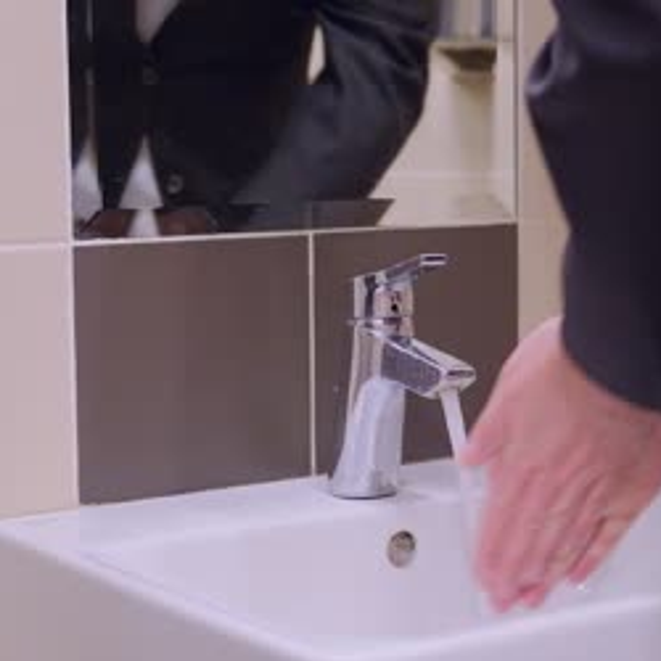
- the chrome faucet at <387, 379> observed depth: 70.5 in
